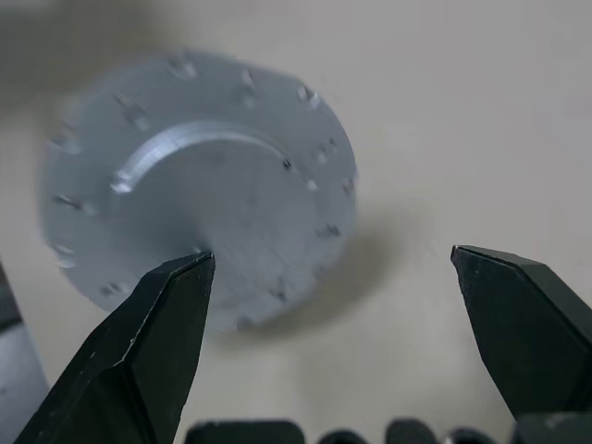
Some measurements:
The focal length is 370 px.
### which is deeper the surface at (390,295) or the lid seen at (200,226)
surface at (390,295)

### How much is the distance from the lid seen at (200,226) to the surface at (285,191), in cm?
2.7

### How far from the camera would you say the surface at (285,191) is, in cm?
11.1

